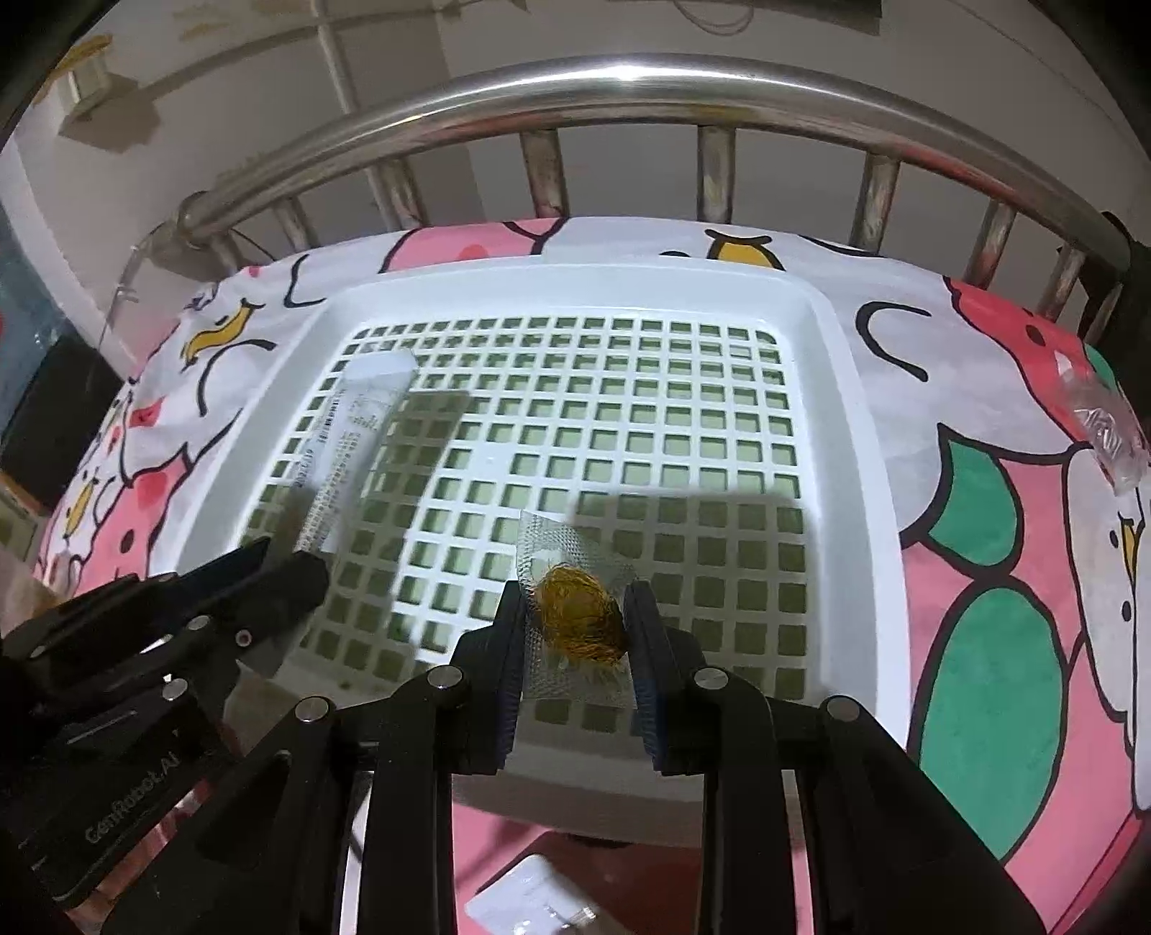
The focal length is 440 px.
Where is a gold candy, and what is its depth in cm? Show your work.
Position in the image: (581, 618)
Edge pixels: (568, 565), (591, 660)
Size in pixels = √((591 − 568)² + (660 − 565)²) = 98 px
Real size ≈ 2.7 cm
Distance from the camera = focal length × real size / size in pixels = 440 × 2.7 / 98 = 12.1 cm
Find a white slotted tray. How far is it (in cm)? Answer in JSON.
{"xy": [681, 411], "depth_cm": 19.1}
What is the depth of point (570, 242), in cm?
29.9
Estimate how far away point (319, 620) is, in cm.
15.6
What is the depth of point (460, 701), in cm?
7.3
